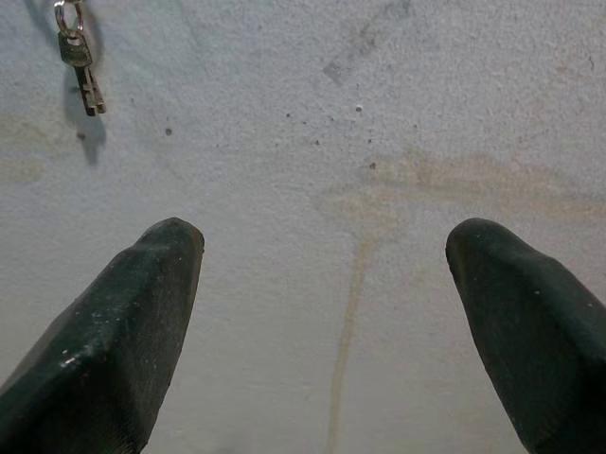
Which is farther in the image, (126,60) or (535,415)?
(126,60)

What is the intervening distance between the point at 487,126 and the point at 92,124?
203 mm

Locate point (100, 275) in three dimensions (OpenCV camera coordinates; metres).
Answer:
(-0.037, 0.010, 0.071)

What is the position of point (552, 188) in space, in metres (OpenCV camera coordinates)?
(0.135, -0.017, 0.208)

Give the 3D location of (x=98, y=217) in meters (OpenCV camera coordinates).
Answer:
(-0.125, -0.002, 0.235)

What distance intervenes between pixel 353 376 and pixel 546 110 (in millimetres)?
225

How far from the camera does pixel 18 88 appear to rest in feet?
0.640

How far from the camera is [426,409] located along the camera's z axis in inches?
12.51

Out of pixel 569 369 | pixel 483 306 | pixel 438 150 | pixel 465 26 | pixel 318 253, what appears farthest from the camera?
pixel 318 253

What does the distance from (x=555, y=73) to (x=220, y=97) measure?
15.8 cm

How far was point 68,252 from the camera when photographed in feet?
0.826

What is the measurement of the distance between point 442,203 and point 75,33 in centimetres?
20.3

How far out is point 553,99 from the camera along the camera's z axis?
0.601ft

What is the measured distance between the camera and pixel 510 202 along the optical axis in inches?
8.45

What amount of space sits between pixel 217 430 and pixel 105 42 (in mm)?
330

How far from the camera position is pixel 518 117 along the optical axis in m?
0.189

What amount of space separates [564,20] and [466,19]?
4.1cm

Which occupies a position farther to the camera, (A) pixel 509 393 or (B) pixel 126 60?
(B) pixel 126 60

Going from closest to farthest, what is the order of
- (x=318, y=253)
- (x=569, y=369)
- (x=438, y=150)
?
(x=569, y=369), (x=438, y=150), (x=318, y=253)

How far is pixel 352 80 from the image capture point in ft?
0.605

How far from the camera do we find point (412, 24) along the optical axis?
0.559ft

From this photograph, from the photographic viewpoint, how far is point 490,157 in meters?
0.201
